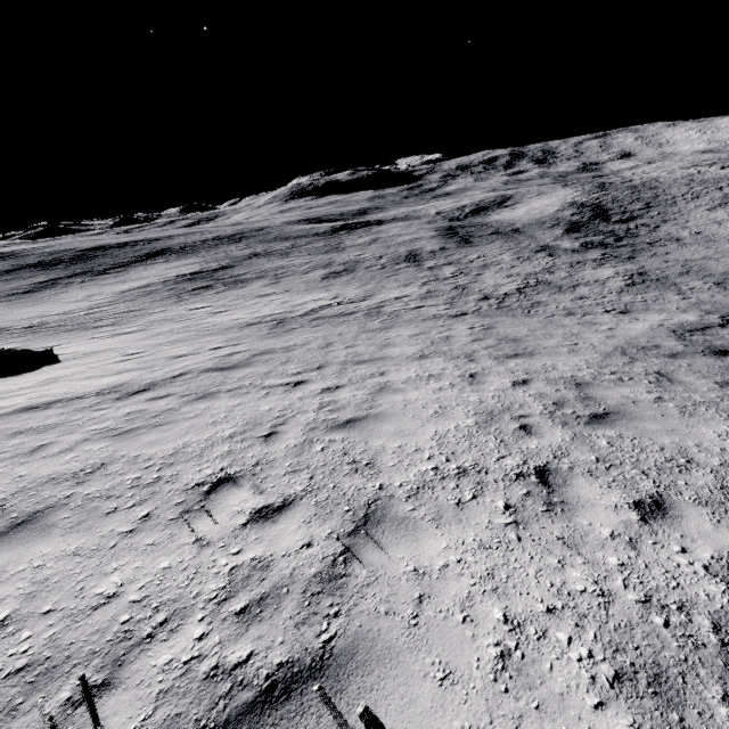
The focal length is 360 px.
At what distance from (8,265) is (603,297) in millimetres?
76740

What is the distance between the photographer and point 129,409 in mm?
7941

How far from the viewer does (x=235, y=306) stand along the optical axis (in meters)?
23.5

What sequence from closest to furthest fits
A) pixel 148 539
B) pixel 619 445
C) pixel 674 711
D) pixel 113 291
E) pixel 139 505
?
pixel 674 711 < pixel 148 539 < pixel 139 505 < pixel 619 445 < pixel 113 291

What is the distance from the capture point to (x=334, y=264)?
117ft

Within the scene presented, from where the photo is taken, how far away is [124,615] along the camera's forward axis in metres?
3.03

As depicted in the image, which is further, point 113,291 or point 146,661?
point 113,291

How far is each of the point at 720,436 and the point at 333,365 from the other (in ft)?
25.9

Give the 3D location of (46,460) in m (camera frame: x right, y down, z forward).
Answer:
(-5.13, 1.55, 5.88)

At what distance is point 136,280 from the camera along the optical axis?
1583 inches

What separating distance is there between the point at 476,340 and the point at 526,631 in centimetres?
999

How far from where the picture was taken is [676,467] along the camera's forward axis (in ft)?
15.0

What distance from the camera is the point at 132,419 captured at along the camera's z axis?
24.0 ft

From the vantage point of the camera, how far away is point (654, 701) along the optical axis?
2.15 m

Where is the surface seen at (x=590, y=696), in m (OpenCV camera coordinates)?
(1.36, 1.99, 2.19)

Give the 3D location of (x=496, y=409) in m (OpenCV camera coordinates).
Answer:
(2.33, 0.80, 6.46)

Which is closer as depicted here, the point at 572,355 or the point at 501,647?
the point at 501,647

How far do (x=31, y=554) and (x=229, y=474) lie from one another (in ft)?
6.82

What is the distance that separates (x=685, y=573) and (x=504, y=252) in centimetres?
3265

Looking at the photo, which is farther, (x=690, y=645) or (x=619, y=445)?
(x=619, y=445)

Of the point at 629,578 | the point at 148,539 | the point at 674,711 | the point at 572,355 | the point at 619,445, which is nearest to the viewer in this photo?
the point at 674,711

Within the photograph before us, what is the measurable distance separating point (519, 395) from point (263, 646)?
5966mm

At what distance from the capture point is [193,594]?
10.4 ft
